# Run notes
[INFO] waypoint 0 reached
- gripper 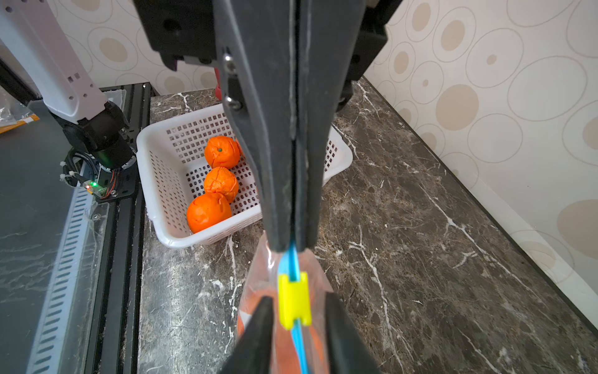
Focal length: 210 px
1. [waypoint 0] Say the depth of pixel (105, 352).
~29.9 centimetres
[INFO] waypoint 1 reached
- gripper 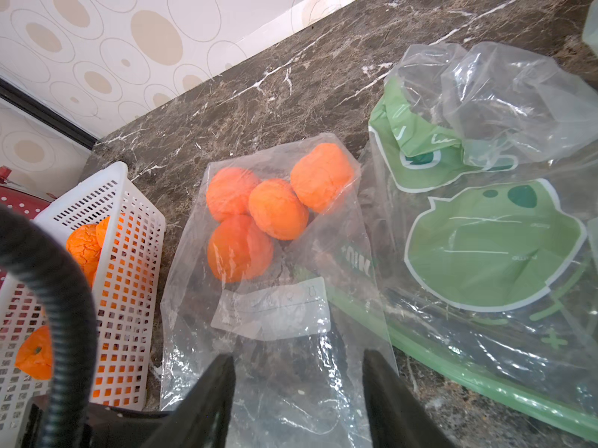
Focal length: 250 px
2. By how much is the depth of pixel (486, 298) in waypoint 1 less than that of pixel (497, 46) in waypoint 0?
25.0 centimetres
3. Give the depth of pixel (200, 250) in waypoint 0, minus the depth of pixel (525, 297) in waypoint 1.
21.4 centimetres
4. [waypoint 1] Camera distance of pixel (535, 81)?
~18.8 centimetres
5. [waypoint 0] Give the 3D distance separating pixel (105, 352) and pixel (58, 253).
~19.3 centimetres
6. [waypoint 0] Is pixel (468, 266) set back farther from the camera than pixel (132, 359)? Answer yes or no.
Yes
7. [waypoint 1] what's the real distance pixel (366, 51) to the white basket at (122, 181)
~39.9 centimetres
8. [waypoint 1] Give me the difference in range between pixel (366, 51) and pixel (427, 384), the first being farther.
~17.8 centimetres
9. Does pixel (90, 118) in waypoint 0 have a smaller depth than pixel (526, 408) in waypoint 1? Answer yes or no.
No
